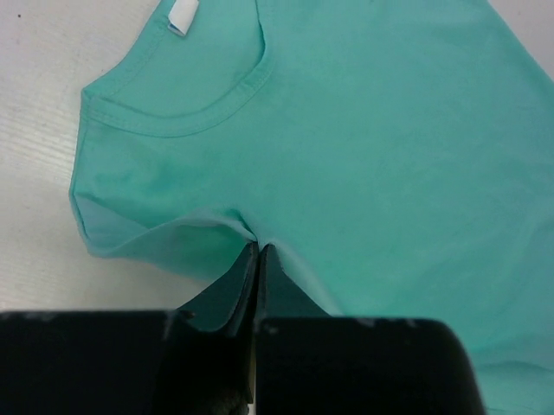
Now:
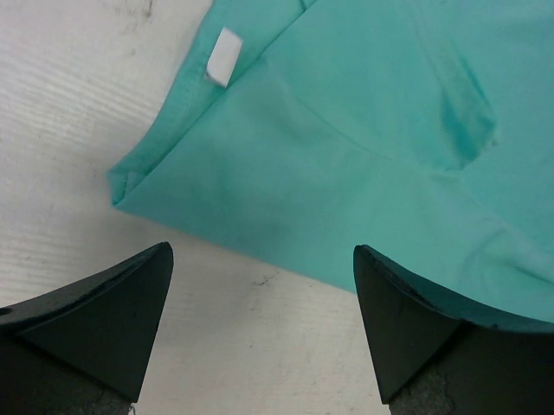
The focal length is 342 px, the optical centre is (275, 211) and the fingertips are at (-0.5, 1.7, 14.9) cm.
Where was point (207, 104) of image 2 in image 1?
[169, 46]
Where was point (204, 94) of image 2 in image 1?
[166, 41]
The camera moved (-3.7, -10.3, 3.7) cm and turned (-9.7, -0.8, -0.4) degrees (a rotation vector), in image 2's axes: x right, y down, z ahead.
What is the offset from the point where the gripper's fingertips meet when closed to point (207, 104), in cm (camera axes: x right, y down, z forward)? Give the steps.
In image 1: (169, 46)
Lens distortion: small
Corrected for the turn = (169, 46) rotated by (9.7, 0.8, 0.4) degrees = (165, -32)
Shift in y = -32 - 104 = -136 px
Pixels from centre = -32 - 211 = -243 px
Depth = (focal length × move down - pixels from centre × move ahead) / shift = (342 × (-10.3) - (-243) × 3.7) / (-136) = (-3522.6 - (-899.1)) / (-136) = -2623.5 / (-136) = 19.3 cm
Right of the camera = (x - centre x) × depth / focal length = (207 - 275) × 19.3 / 342 = -3.8 cm
Down from the camera = (y - centre y) × depth / focal length = (104 - 211) × 19.3 / 342 = -6.0 cm
Offset = (right, down, depth) - fingertips = (-3.8, -6.0, 19.3) - (-0.5, 1.7, 14.9) = (-3.3, -7.7, 4.4) cm
Would the fingertips close on that exact spot? no
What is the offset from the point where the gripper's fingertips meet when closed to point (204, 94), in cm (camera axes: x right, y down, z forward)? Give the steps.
In image 1: (166, 41)
Lens distortion: small
Corrected for the turn = (166, 41) rotated by (9.7, 0.8, 0.4) degrees = (161, -38)
Shift in y = -38 - 94 = -132 px
Pixels from centre = -38 - 211 = -249 px
Depth = (focal length × move down - pixels from centre × move ahead) / shift = (342 × (-10.3) - (-249) × 3.7) / (-132) = (-3522.6 - (-921.3)) / (-132) = -2601.3 / (-132) = 19.7 cm
Right of the camera = (x - centre x) × depth / focal length = (204 - 275) × 19.7 / 342 = -4.1 cm
Down from the camera = (y - centre y) × depth / focal length = (94 - 211) × 19.7 / 342 = -6.7 cm
Offset = (right, down, depth) - fingertips = (-4.1, -6.7, 19.7) - (-0.5, 1.7, 14.9) = (-3.6, -8.4, 4.8) cm
Would the fingertips close on that exact spot? no
